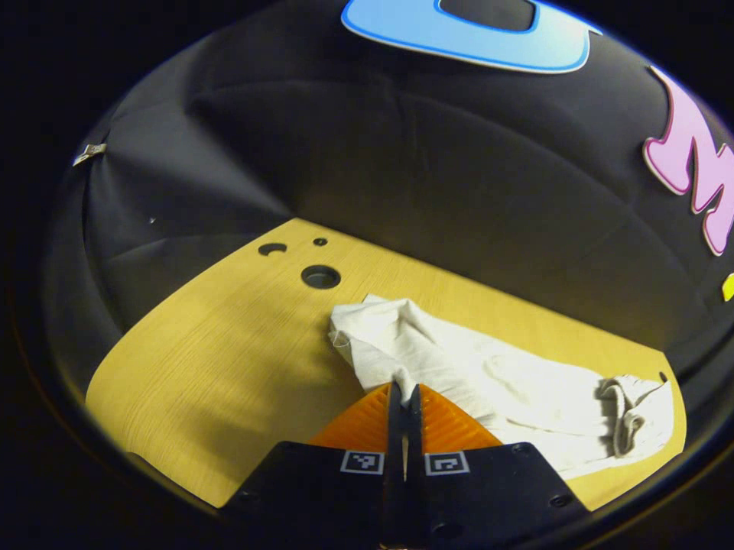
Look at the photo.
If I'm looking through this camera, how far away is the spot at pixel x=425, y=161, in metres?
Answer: Maybe 0.253 m.
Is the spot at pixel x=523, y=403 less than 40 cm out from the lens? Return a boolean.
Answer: True
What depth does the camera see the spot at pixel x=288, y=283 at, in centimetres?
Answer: It's about 31.1 cm away.
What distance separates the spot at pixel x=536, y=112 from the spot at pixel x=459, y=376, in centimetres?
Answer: Roughly 31.1 cm in a straight line.
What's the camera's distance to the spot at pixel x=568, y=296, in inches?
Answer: I'd say 11.9 in.
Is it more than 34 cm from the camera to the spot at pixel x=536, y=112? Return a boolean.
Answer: False
